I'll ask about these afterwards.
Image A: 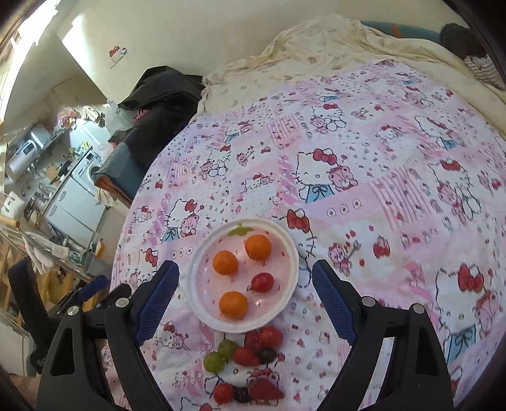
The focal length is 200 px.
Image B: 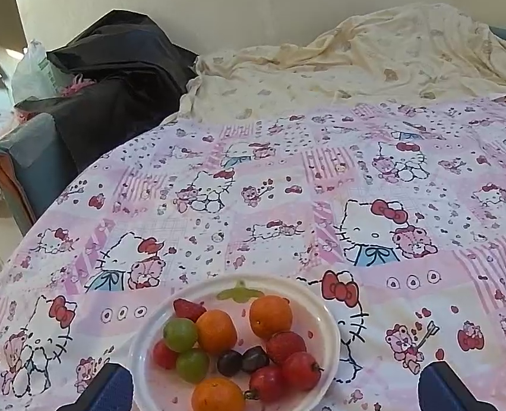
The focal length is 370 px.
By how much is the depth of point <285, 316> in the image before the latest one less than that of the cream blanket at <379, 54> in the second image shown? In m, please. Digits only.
1.023
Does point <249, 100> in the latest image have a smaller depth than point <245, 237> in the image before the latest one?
No.
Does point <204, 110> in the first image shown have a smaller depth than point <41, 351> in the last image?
No.
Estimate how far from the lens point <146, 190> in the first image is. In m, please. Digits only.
0.532
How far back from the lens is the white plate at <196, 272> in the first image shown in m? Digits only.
0.339
